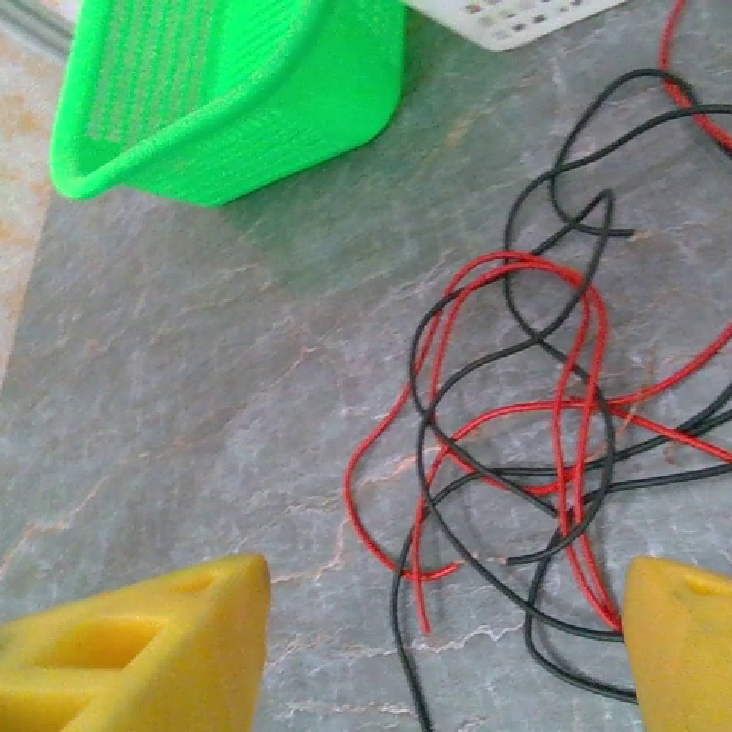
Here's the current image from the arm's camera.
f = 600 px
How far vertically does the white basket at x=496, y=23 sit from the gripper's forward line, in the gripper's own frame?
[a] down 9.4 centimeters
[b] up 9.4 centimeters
b
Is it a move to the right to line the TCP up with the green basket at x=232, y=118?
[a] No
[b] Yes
a
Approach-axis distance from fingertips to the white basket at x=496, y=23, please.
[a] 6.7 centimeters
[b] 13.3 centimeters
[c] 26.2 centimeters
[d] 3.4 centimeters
c
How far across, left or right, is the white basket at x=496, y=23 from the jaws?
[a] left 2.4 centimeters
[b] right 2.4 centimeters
b
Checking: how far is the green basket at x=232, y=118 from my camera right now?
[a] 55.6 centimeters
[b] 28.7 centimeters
b
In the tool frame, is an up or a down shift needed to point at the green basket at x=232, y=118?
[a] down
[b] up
b
